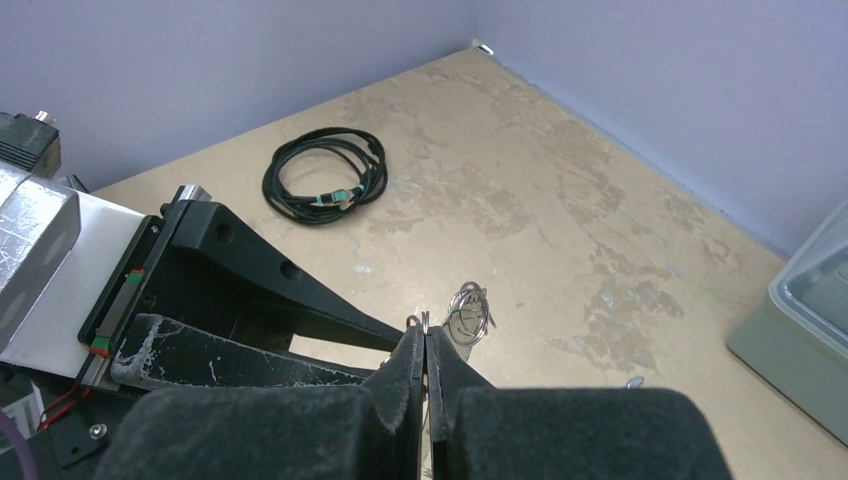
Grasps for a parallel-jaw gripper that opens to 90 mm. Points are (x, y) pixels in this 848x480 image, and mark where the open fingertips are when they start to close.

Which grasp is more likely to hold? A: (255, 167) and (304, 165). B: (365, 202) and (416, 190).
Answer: A

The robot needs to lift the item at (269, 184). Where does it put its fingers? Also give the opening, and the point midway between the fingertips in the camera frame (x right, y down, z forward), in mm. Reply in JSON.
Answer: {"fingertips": [[346, 179], [397, 187]], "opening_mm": 73, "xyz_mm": [-84, -87, 606]}

